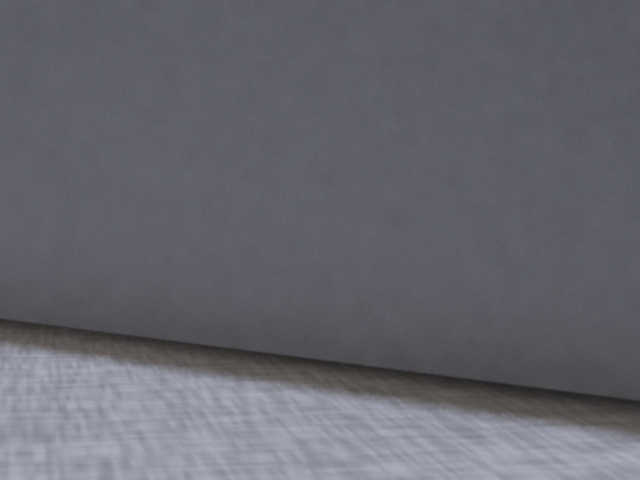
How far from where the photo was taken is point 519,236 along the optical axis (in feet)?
0.92

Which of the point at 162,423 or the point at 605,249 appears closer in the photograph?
the point at 162,423

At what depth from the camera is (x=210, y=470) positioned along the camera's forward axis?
0.21 meters

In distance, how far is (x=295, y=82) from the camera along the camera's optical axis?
311 millimetres

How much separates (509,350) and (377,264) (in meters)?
0.04

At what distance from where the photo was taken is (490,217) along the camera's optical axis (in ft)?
0.93

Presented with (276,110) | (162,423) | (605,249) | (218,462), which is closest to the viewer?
(218,462)

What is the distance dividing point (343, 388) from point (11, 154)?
0.439 feet

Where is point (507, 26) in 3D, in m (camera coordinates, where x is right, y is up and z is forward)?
(0.040, 0.045, 0.279)

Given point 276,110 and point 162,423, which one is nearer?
point 162,423

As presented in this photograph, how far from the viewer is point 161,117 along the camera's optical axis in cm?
33.6

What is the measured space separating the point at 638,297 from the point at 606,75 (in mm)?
45

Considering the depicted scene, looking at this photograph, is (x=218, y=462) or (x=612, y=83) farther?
(x=612, y=83)

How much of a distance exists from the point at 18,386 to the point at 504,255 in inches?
4.24

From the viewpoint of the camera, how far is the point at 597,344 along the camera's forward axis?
0.27 metres

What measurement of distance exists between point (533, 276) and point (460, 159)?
0.099 feet

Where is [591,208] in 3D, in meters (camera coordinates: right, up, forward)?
(0.056, 0.006, 0.271)

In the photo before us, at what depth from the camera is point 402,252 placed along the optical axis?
0.975 feet

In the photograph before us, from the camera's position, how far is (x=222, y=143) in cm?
32.5

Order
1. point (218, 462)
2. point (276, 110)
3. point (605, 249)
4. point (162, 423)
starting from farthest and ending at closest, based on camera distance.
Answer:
point (276, 110)
point (605, 249)
point (162, 423)
point (218, 462)

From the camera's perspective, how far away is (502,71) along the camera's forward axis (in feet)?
0.92

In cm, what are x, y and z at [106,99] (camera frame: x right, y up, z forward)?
(-5.6, 3.7, 34.6)

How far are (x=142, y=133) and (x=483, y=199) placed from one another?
9.9 centimetres
